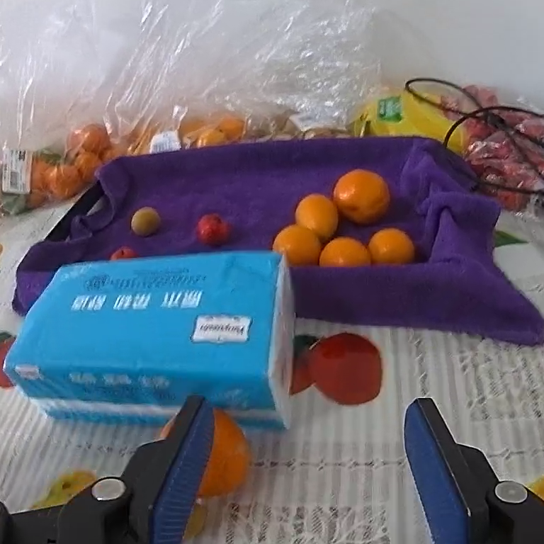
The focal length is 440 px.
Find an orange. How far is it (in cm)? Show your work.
Location: (361, 192)
Edge pixels: (342, 176), (382, 216)
Apparent size = sqrt((382 - 342)^2 + (216 - 176)^2) = 57 px
Physical size: about 4.4 cm
Depth = focal length * physical size / apparent size = 440 * 4.4 / 57 = 34.0 cm
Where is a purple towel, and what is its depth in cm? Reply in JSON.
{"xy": [251, 183], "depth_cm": 42.1}
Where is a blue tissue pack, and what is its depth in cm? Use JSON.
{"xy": [121, 339], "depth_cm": 19.9}
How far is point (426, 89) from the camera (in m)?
0.454
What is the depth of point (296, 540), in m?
0.176
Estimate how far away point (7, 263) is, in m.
0.372
